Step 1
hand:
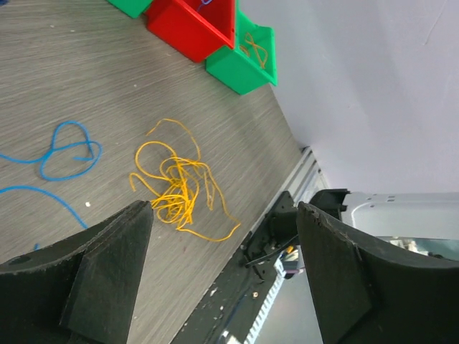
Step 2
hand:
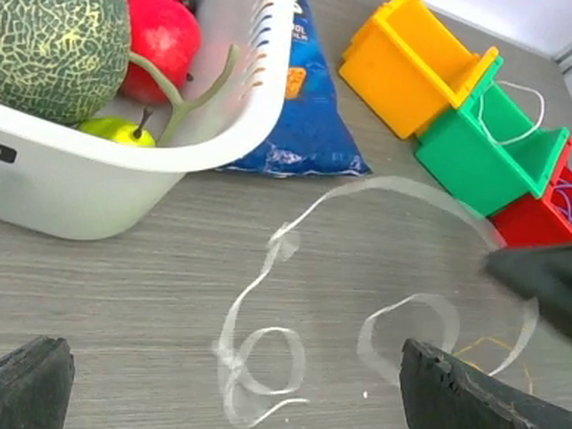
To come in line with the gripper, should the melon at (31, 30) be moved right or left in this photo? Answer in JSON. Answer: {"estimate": "right"}
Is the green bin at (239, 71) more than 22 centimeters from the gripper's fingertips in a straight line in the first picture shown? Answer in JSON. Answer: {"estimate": true}
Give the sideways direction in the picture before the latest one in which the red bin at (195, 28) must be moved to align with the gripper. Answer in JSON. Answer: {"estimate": "right"}
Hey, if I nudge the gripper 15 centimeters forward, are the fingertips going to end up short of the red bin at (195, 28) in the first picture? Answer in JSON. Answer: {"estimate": true}
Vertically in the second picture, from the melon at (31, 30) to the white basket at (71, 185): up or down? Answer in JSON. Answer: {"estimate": "down"}
